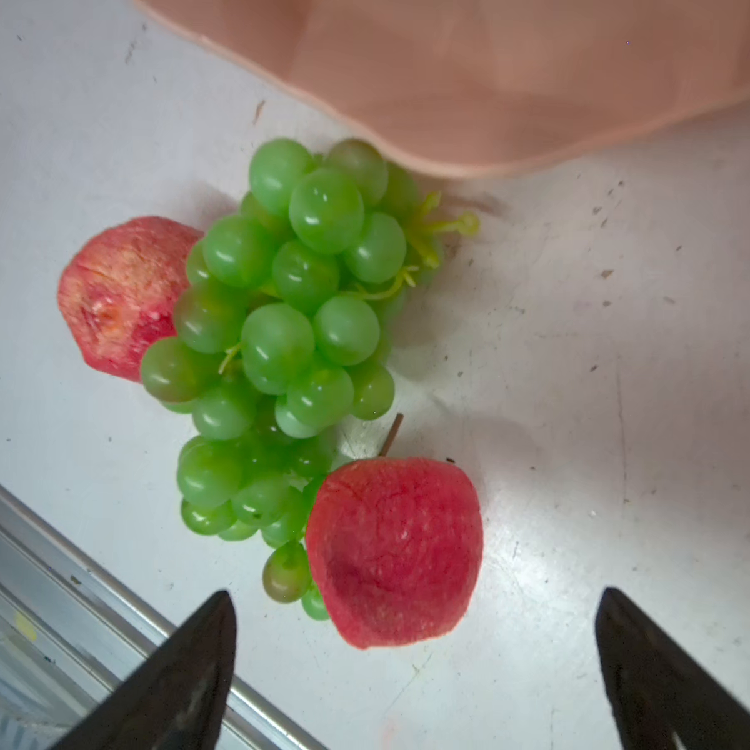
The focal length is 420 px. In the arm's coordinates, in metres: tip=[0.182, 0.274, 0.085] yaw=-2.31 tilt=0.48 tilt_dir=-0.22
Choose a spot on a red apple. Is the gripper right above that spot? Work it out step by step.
Red apple: at (122, 282)
Going straight down, the gripper lands at: (428, 563)
Error right in the picture ≈ -0.105 m
Error up in the picture ≈ 0.076 m
Picture right, in the arm's axes = (cos(yaw), sin(yaw)) = (cos(-2.31), sin(-2.31)) = (-0.674, -0.739)
Picture up, in the arm's axes = (-sin(yaw), cos(yaw)) = (0.739, -0.674)
Move = error right × picture right + error up × picture up = -0.105 × (-0.674, -0.739) + 0.076 × (0.739, -0.674) = (0.127, 0.026) m
Target = tip + move = (0.182, 0.274) + (0.127, 0.026) = (0.309, 0.300) m
Distance to move = √(0.127² + 0.026²) = 0.130 m
Lined up (within 0.02 m)? 0.130 ≥ 0.02, so no
